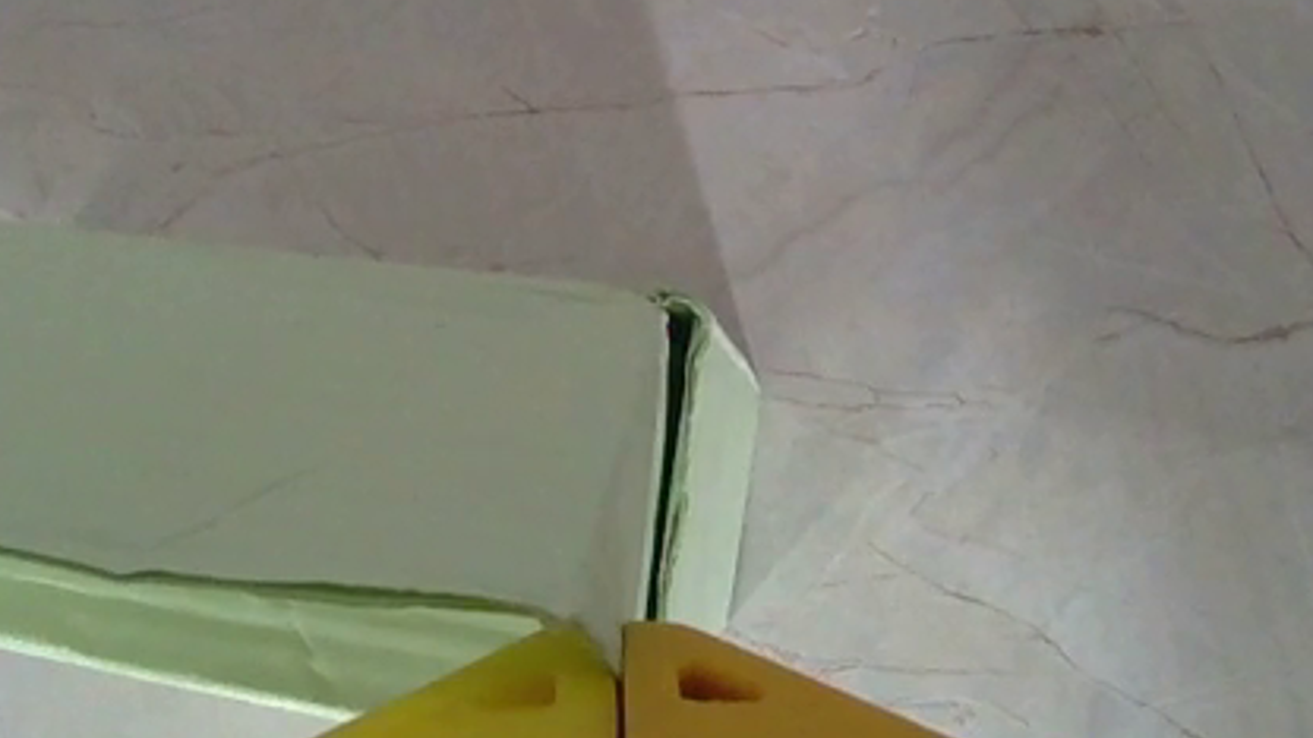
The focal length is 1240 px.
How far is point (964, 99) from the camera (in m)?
0.20
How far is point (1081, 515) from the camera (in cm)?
18.8
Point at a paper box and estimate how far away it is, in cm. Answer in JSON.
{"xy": [282, 477], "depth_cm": 9.9}
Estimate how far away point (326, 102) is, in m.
0.24
